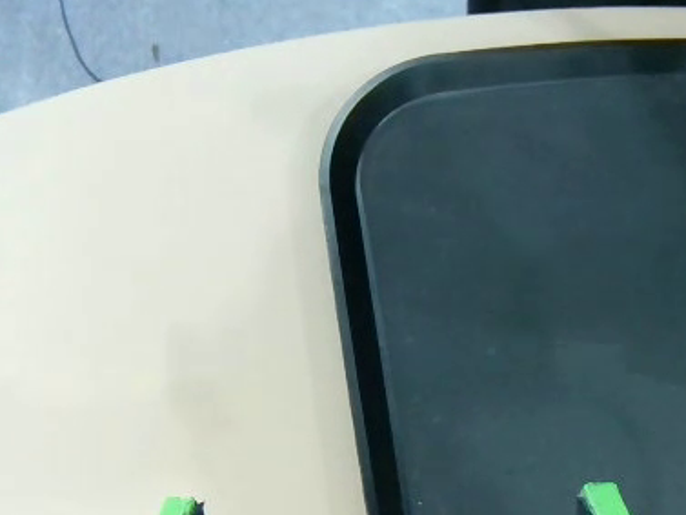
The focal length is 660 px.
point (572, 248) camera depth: 26.8 cm
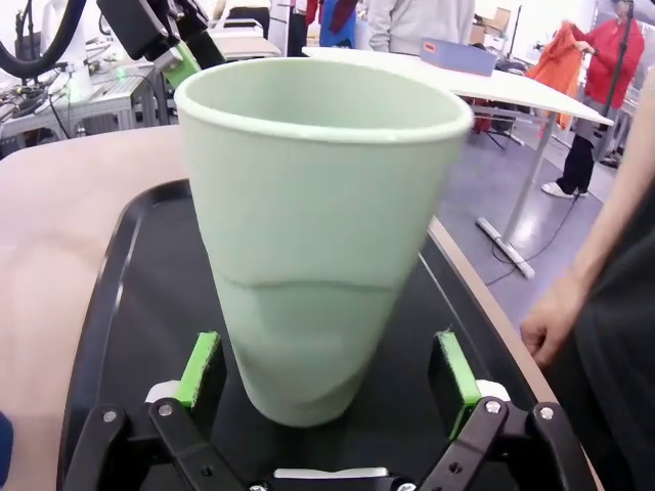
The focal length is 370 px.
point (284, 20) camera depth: 278.0 cm
